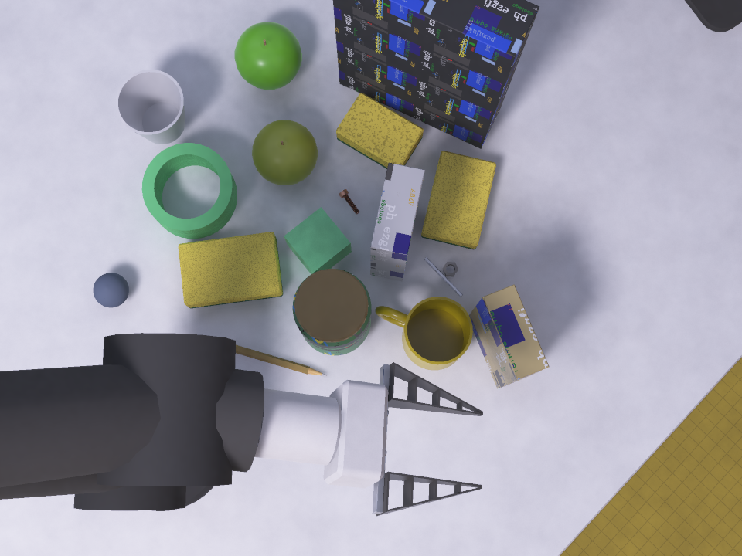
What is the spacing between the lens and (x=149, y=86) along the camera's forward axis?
121.5 centimetres

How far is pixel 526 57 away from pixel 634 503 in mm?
970

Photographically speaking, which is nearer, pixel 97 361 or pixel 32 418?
pixel 32 418

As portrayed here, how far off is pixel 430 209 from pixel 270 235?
18.7 cm

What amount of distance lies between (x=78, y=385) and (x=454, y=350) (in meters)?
0.55

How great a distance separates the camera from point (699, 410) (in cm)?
192.3

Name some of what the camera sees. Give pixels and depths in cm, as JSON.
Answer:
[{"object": "box", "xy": [507, 337], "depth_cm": 104.6}]

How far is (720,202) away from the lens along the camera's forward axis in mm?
1239

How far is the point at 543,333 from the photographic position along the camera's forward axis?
121.3cm

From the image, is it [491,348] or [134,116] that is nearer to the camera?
[491,348]

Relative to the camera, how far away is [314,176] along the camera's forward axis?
124.3cm

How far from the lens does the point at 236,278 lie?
1.19 meters

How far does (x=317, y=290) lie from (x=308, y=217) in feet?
0.42

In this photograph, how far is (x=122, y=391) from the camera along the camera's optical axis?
771mm

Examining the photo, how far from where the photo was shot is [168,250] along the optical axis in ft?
4.03

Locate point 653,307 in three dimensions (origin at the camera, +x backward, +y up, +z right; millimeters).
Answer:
(-1218, -35, 331)

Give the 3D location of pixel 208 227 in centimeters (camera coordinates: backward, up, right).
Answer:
(-119.5, 5.8, -18.7)

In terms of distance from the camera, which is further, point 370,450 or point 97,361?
point 97,361
